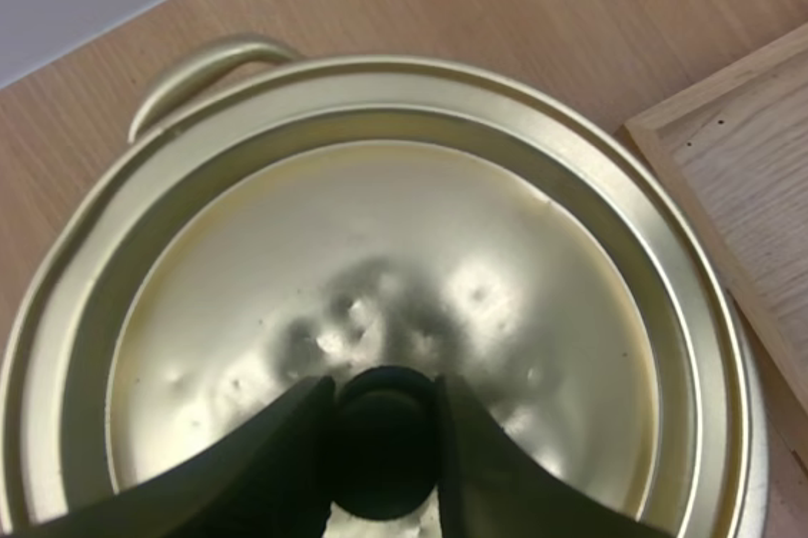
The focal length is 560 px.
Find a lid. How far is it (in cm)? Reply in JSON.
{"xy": [341, 216], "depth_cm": 14.3}
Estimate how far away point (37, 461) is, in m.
0.128
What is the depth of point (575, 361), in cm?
14.0
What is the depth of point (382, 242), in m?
0.143
